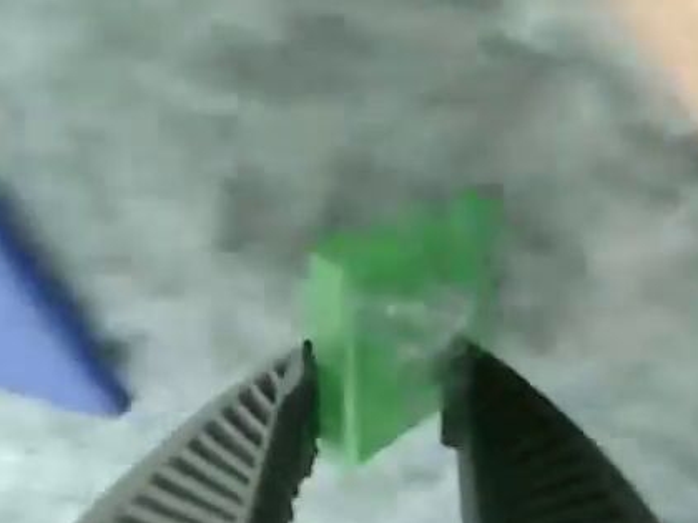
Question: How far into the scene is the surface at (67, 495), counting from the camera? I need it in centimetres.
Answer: 15.3 centimetres

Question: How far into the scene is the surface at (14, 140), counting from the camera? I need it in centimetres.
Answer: 12.2 centimetres

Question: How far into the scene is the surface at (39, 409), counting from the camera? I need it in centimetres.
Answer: 14.4 centimetres

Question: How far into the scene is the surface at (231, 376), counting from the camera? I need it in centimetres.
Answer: 13.9 centimetres

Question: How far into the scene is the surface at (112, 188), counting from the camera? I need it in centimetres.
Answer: 12.4 centimetres

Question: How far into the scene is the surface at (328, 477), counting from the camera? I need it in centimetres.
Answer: 14.8 centimetres

